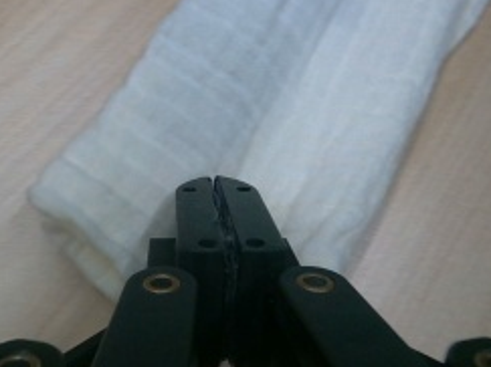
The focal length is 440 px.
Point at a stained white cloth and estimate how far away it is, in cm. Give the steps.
Position in the image: (271, 95)
Opposite edges: (162, 26), (383, 203)
Apparent size = √((383 - 162)² + (203 - 26)²) = 283 px
Actual size ≈ 8.3 cm
Depth = focal length × actual size / apparent size = 440 × 8.3 / 283 = 12.9 cm
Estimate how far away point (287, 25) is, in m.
0.136
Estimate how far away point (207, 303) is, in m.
0.081
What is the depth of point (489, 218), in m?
0.123
